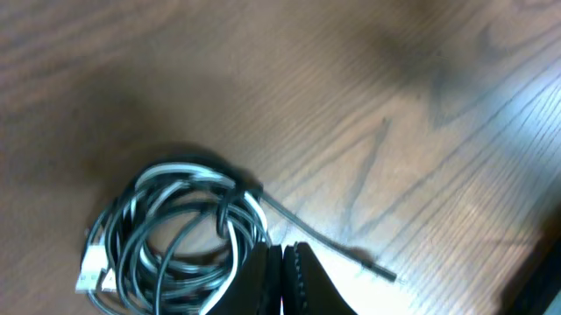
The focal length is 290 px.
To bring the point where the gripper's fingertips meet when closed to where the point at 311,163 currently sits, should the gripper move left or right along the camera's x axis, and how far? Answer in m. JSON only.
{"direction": "right", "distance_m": 0.025}

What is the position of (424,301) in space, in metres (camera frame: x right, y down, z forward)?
(0.124, 0.125, 0.245)

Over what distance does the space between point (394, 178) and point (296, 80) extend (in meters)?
0.120

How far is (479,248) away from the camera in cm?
26.2

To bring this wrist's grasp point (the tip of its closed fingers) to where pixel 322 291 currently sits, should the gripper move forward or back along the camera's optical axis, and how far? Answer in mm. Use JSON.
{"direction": "back", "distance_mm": 33}

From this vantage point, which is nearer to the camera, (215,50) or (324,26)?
(215,50)

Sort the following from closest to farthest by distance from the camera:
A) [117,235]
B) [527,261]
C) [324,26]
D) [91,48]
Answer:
[117,235] → [91,48] → [324,26] → [527,261]

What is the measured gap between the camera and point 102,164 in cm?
20.3

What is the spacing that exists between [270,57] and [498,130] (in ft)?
0.774

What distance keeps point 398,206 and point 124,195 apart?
0.217 meters

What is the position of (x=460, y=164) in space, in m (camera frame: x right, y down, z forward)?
(0.168, 0.006, 0.267)

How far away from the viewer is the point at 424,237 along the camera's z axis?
251 mm

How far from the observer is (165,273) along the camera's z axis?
18.4 centimetres

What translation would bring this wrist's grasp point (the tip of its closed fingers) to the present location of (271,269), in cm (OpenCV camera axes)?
(-0.2, -0.3, -1.8)

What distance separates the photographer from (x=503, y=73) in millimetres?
289

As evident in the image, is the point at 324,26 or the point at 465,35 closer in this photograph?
the point at 324,26

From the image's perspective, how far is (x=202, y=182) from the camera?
0.660ft

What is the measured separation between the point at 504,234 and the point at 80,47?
399mm

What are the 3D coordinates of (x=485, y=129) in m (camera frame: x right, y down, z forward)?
(0.199, -0.028, 0.277)

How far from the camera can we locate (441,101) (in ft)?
0.883

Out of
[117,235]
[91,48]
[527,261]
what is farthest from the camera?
[527,261]

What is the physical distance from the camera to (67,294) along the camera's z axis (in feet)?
0.623

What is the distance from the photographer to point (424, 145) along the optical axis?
26.1cm

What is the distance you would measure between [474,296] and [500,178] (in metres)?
0.114

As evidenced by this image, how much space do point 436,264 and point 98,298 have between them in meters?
0.268

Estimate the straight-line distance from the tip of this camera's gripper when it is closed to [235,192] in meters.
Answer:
0.110

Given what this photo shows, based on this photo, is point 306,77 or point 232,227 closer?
point 232,227
